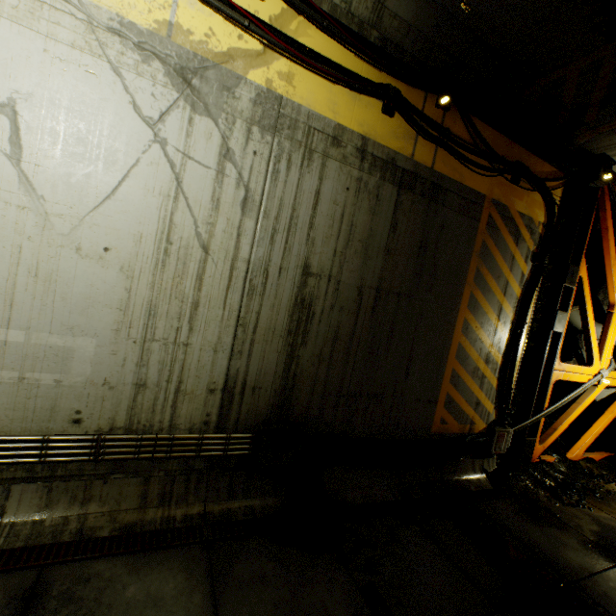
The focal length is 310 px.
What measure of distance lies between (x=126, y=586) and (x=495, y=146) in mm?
7825

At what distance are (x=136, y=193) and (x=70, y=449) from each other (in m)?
2.92

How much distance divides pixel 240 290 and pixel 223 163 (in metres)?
1.54

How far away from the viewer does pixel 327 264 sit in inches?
174

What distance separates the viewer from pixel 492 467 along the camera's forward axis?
6.52 metres

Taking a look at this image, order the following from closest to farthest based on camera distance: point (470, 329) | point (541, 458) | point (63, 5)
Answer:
point (63, 5) < point (470, 329) < point (541, 458)

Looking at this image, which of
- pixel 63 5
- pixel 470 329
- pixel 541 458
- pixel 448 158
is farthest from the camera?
pixel 541 458

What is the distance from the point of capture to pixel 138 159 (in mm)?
3338

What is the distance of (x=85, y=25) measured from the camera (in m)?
3.02

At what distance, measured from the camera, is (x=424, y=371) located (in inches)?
215

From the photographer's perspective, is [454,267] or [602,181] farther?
[602,181]

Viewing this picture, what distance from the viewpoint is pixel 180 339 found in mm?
3750

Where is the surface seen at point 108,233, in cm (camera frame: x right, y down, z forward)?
(-215, -80, 332)

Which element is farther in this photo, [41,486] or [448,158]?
[448,158]

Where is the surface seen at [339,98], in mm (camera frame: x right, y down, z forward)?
(423, -2830, 4164)

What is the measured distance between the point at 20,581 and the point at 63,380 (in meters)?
1.75

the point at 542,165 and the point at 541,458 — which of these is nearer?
the point at 542,165

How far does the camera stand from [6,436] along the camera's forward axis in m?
3.17

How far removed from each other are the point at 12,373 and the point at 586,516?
30.2 ft

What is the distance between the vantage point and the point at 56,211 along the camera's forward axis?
3.12 metres

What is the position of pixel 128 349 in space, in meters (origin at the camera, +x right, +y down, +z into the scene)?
(-2.06, 0.48, 3.54)

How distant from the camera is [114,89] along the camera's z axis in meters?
3.18

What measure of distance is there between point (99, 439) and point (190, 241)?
8.16 feet
